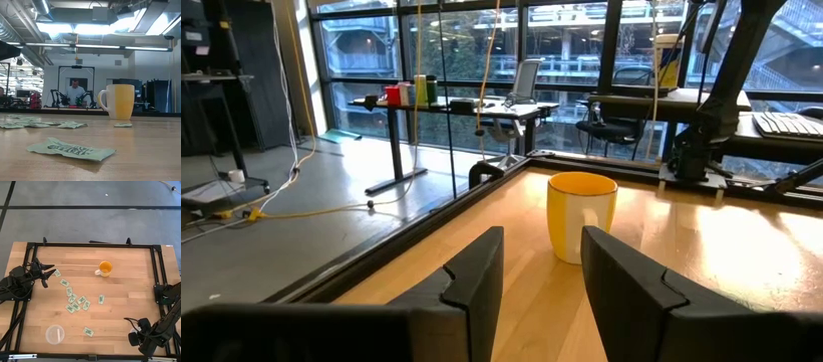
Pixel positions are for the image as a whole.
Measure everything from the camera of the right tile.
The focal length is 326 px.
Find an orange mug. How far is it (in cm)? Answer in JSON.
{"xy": [579, 213], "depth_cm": 37.9}
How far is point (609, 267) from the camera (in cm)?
8.1
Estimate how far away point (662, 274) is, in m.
0.070
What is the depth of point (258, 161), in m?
3.656
